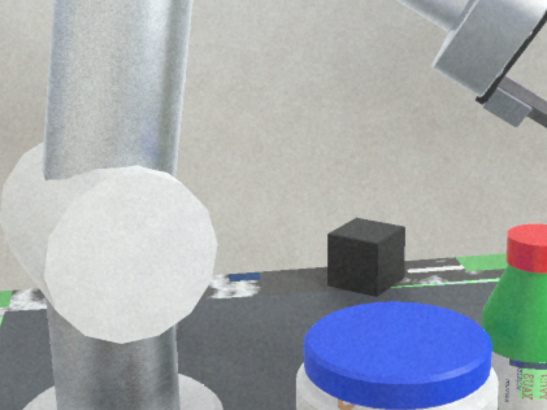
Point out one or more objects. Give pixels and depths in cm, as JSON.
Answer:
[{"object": "bottle", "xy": [537, 369], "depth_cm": 49.4}, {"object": "block", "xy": [365, 256], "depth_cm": 76.5}]

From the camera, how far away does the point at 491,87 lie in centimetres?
67.0

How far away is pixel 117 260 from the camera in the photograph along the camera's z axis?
1.584ft

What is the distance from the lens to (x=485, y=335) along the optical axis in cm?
47.7

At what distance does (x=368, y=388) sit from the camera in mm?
444

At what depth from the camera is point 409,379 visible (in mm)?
441
